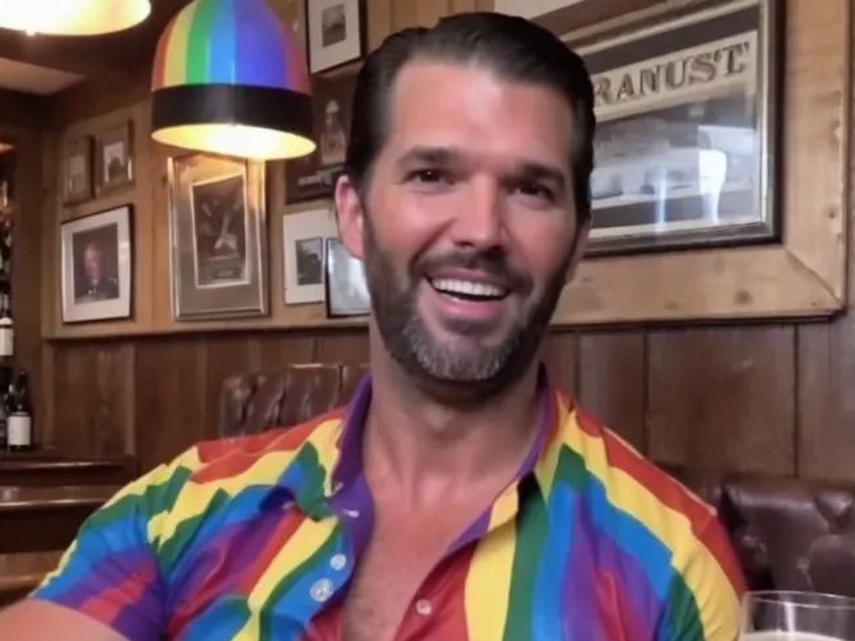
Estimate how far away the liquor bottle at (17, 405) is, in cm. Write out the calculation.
Edge pixels: (19, 370), (19, 450)
Real size ≈ 34.9 cm
Size in the image = 450 − 370 = 80 px
Focal length ≈ 1130 px
Depth = focal length × real size ÷ size in the image = 1130 × 34.9 ÷ 80 = 493.0 cm
